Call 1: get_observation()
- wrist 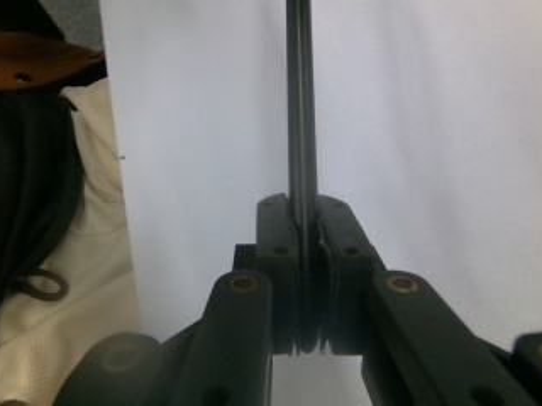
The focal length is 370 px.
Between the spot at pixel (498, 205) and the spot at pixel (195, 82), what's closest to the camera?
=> the spot at pixel (498, 205)
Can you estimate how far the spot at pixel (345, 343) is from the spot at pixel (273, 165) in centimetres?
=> about 10.5 cm
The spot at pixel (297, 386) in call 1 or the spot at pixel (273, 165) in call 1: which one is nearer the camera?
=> the spot at pixel (297, 386) in call 1
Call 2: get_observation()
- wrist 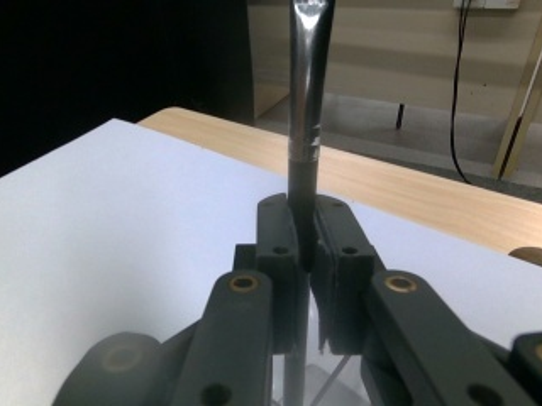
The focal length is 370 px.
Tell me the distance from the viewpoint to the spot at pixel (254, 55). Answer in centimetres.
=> about 160.8 cm
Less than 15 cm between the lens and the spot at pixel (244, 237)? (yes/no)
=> no
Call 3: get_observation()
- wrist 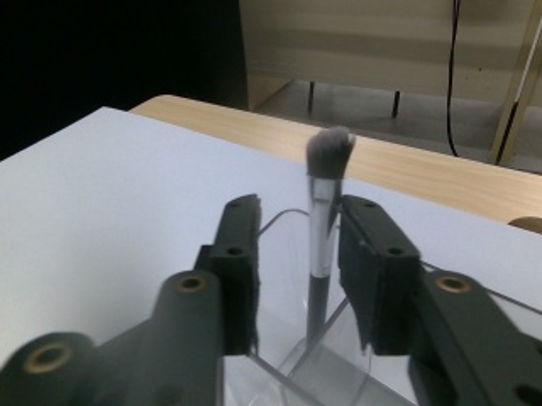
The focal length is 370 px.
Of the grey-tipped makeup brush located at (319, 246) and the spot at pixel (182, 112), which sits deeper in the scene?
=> the spot at pixel (182, 112)
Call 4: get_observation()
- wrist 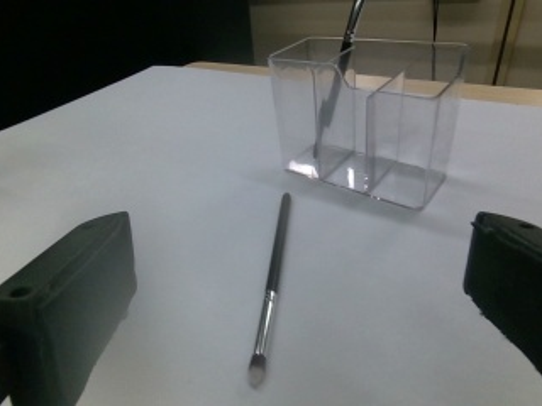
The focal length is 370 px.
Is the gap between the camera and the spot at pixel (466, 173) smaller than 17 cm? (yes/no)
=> no
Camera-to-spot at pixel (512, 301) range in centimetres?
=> about 7.1 cm
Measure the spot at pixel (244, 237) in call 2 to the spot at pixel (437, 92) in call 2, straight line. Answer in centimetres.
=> about 121.3 cm
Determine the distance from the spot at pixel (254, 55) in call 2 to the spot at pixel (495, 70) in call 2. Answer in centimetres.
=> about 92.8 cm
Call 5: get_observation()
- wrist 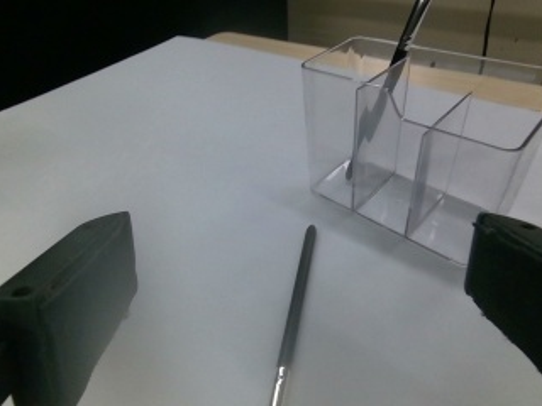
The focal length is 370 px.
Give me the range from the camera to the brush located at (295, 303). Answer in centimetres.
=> about 21.1 cm
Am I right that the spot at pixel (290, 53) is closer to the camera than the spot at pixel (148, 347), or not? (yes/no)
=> no
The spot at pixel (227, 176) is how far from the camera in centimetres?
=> about 31.6 cm
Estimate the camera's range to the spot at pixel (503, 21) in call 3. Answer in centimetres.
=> about 107.9 cm
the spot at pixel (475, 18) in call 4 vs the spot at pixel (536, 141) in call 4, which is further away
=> the spot at pixel (475, 18) in call 4
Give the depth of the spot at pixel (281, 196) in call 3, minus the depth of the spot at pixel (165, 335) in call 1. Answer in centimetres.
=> 15.9 cm
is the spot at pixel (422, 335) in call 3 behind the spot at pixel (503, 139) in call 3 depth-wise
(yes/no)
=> no
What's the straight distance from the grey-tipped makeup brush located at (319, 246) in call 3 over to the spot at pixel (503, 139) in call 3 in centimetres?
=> about 145.0 cm
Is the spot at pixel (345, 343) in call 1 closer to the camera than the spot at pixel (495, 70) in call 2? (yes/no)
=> yes
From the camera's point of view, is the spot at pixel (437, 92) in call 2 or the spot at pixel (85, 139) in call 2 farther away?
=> the spot at pixel (437, 92) in call 2
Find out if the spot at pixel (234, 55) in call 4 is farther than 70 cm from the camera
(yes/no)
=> yes
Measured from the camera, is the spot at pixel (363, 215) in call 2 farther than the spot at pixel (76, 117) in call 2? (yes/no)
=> no
